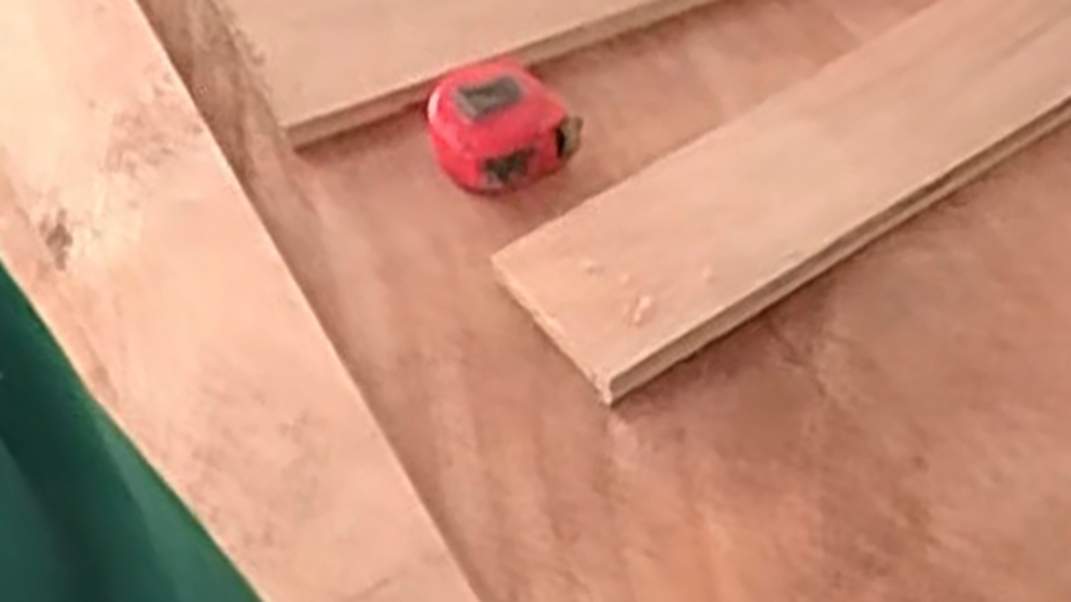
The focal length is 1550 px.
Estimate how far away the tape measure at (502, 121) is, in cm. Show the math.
Edge pixels: (425, 128), (580, 128)
Physical size ≈ 8.0 cm
Size in the image = 580 - 425 = 155 px
Distance = focal length × physical size / size in the image = 1550 × 8.0 / 155 = 80.0 cm
